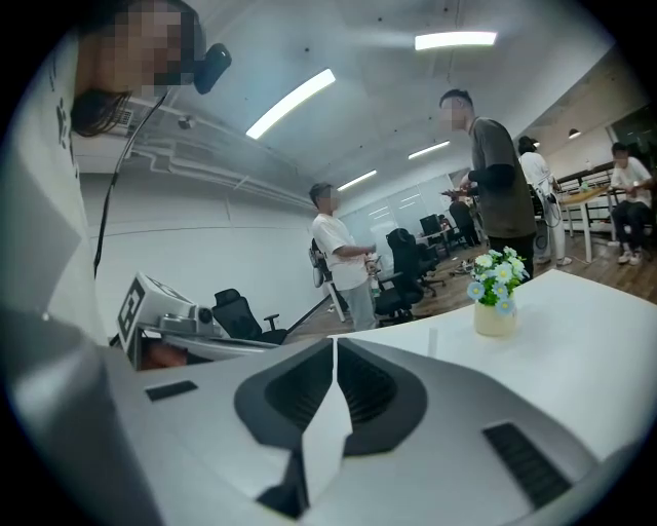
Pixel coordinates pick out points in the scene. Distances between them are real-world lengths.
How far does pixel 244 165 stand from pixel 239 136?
142.9 cm

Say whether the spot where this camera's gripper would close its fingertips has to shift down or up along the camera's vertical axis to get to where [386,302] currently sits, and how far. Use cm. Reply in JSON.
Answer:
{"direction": "down", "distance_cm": 36.5}

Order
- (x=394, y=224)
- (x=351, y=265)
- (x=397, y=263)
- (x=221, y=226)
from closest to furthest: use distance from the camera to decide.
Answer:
(x=351, y=265), (x=397, y=263), (x=221, y=226), (x=394, y=224)

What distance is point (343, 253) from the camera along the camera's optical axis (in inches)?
45.72

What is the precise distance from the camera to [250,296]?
2.30 m

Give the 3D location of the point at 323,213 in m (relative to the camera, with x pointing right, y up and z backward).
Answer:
(-0.085, 0.412, -1.305)

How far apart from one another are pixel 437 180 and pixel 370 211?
2391mm

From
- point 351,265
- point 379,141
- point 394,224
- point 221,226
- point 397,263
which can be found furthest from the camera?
point 394,224

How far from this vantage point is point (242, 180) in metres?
2.05

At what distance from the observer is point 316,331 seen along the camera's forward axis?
2.42m

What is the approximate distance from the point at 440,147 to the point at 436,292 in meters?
4.73

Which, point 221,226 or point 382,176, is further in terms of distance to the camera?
point 382,176

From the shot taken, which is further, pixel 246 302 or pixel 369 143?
pixel 369 143

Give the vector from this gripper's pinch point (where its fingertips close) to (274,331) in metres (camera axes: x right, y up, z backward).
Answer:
(-0.745, -0.849, -1.693)

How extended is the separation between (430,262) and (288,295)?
2.61 m

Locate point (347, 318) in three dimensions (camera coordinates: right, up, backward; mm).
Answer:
(232, -980, -2490)

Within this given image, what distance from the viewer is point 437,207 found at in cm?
407.4

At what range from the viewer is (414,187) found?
4.20 m

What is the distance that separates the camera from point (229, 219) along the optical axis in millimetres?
2298

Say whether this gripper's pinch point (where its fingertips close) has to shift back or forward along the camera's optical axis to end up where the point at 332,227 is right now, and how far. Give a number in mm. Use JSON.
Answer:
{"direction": "forward", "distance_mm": 1090}

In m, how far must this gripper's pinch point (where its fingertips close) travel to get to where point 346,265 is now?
1.13

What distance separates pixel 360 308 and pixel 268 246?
93.71 inches

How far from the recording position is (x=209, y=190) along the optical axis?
203.1cm

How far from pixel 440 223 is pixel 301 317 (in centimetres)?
425.7

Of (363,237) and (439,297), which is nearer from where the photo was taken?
(439,297)

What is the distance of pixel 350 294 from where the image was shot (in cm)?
126.0

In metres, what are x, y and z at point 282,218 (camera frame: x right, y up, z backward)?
(-1.236, 1.029, -3.585)
